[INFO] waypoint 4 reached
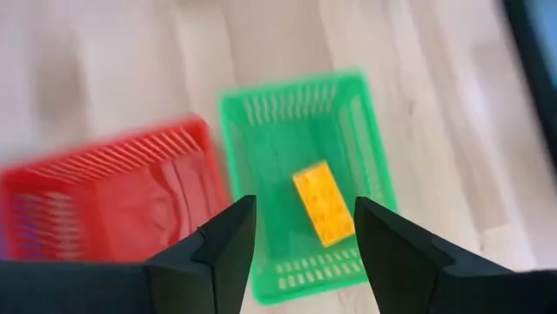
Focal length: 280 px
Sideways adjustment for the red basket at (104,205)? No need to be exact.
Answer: Something like 169 millimeters left.
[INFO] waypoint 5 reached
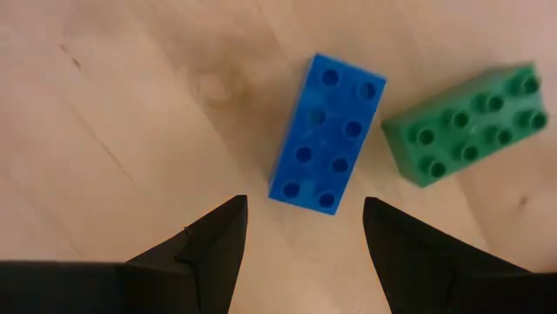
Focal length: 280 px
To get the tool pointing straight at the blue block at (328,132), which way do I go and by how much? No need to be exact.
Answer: Shift it 10 millimeters right and 25 millimeters up.
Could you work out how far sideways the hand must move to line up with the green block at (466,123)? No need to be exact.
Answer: 74 millimeters right or so.
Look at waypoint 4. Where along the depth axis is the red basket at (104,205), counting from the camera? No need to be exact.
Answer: That's 251 millimeters.
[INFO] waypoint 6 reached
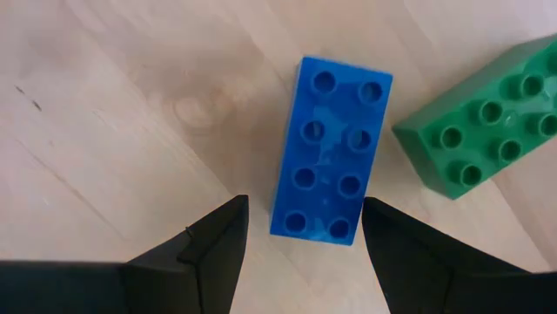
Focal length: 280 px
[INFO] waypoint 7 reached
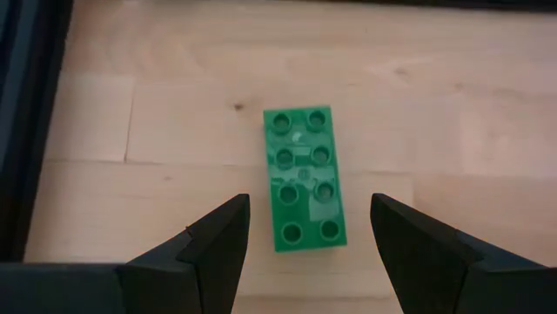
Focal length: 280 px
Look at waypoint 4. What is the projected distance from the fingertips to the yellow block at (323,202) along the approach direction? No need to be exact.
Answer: Approx. 119 millimeters.
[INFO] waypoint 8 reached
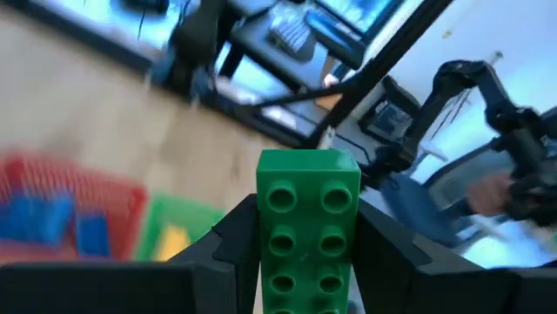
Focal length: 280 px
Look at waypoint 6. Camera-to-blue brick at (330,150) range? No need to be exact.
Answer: Maybe 97 millimeters.
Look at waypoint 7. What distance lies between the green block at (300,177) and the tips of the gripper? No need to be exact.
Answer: The green block at (300,177) is 24 millimeters away.
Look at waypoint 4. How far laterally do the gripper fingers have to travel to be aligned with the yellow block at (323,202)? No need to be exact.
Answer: Just about 26 millimeters right.
